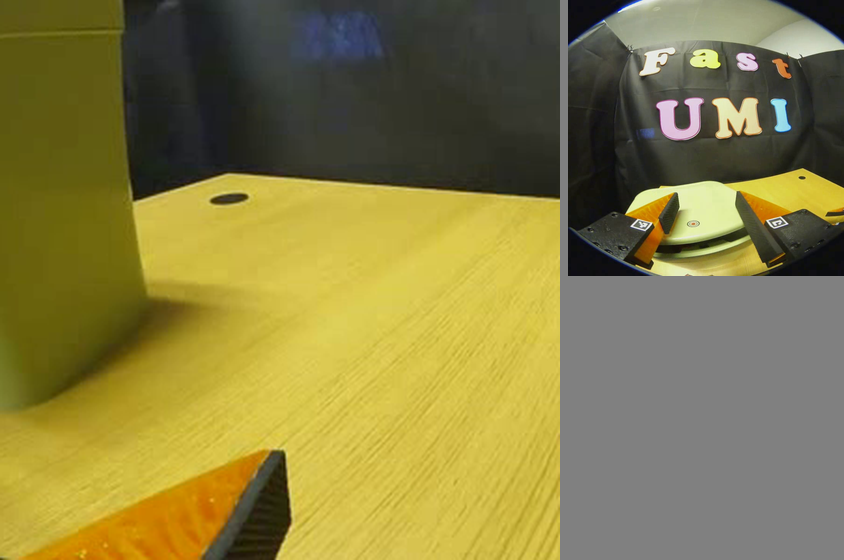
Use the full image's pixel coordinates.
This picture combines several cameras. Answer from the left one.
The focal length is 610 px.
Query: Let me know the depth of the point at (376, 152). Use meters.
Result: 0.925m
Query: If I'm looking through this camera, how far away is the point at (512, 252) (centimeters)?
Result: 53.4cm
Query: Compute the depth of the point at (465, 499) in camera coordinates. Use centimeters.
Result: 25.3cm
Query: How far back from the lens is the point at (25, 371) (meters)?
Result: 0.371m
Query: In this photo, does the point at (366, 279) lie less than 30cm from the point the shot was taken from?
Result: no
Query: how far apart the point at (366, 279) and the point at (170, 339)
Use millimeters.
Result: 178mm
